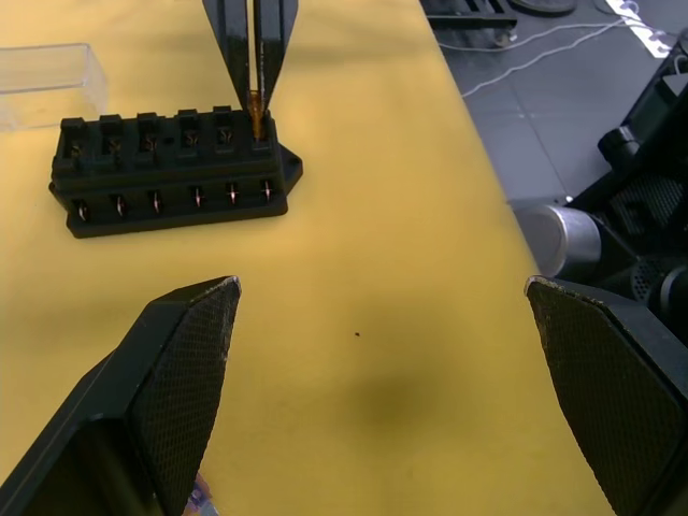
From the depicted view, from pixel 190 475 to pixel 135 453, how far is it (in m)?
0.018

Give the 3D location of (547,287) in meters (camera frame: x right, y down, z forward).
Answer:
(0.045, 0.006, 0.091)

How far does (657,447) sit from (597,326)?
2.1 cm

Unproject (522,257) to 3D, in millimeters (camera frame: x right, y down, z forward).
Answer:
(82, 0, 191)

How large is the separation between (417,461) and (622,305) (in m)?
0.094

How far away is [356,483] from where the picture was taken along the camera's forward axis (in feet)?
0.451

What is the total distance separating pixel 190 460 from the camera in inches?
2.83

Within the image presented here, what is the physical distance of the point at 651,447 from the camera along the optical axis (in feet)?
0.202

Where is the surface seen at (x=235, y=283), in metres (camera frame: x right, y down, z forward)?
(-0.024, 0.006, 0.098)

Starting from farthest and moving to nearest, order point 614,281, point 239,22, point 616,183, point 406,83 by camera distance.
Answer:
point 616,183, point 614,281, point 406,83, point 239,22

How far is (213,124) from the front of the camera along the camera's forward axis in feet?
0.597

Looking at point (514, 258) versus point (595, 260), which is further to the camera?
point (595, 260)

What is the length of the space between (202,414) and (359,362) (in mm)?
88

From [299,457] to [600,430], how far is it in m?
0.097

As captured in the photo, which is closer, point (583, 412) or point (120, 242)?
point (583, 412)

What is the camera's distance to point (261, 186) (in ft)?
0.593

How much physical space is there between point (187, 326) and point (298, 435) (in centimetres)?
8.9

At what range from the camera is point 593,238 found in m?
0.370

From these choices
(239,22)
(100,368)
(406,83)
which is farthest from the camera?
(406,83)

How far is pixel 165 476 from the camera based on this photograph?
2.50 inches

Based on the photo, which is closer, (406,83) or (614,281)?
(406,83)

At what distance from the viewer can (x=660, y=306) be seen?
281mm

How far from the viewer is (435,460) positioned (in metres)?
0.141
